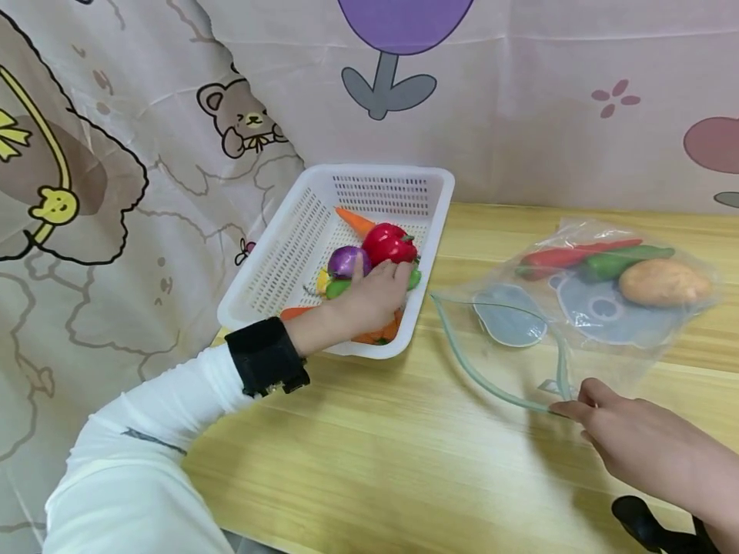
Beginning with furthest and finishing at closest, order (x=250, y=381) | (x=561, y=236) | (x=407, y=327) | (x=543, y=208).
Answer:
(x=543, y=208)
(x=561, y=236)
(x=407, y=327)
(x=250, y=381)

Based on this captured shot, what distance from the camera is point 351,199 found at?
2.126 ft

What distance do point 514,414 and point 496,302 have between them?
0.16 meters

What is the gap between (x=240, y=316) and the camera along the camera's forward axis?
1.642 ft

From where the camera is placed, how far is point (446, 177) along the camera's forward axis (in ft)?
1.77

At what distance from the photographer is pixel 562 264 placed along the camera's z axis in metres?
0.47

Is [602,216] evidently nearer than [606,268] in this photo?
No

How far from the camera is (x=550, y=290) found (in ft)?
1.61

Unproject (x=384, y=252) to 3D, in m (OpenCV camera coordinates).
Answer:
(0.021, -0.038, 0.496)

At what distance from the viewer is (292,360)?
0.32 meters

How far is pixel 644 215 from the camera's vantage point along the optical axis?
0.53 meters

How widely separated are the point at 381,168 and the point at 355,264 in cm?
23.7

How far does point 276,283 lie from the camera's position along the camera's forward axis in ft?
1.84

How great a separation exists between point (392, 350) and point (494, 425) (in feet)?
0.54

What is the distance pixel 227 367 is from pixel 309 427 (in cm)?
21.0

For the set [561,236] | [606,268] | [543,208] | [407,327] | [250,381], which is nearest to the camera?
[250,381]

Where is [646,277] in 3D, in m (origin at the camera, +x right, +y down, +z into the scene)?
(0.354, 0.001, 0.425)

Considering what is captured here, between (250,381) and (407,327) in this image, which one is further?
(407,327)

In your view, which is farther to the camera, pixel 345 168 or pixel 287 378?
pixel 345 168

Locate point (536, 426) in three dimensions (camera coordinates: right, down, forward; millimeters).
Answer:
(199, 197, 406)

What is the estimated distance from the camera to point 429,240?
47.2 centimetres

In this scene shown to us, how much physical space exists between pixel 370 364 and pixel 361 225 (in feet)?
0.85

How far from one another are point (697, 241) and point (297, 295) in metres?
0.60
